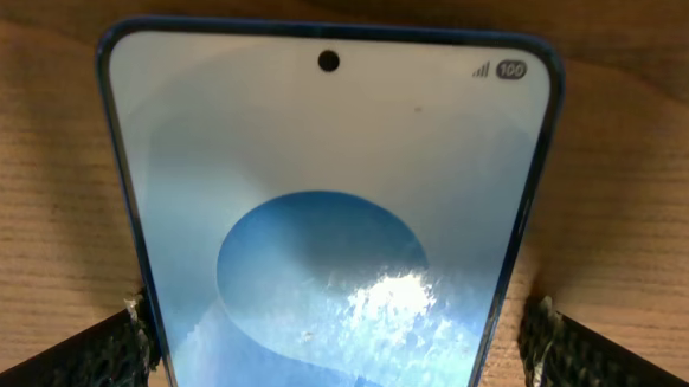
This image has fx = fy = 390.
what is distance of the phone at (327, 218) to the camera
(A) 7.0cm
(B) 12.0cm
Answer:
A
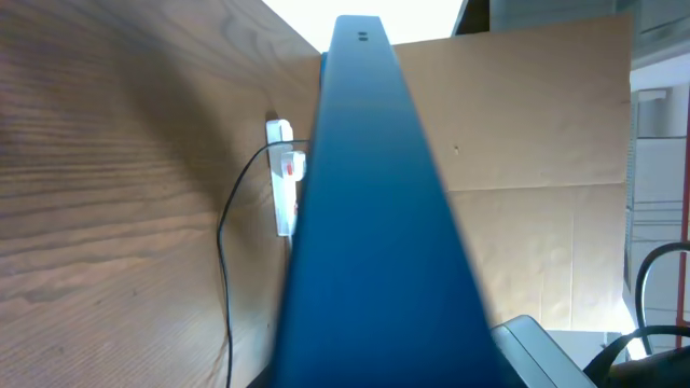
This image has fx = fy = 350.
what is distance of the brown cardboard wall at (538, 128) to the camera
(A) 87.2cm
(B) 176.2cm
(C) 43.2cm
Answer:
A
